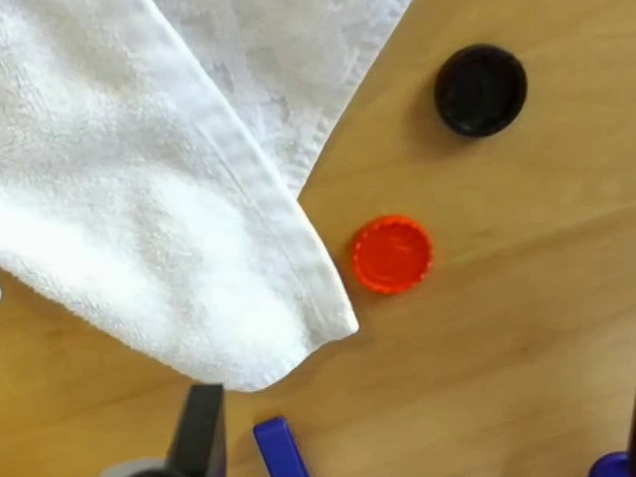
> I'm about to grab the orange disc seen at (393,246). How wide is it, in metres? Leave out the unit.
0.031
> The orange disc seen at (393,246) is how far from the camera, in metres? Leave out the unit.
0.297
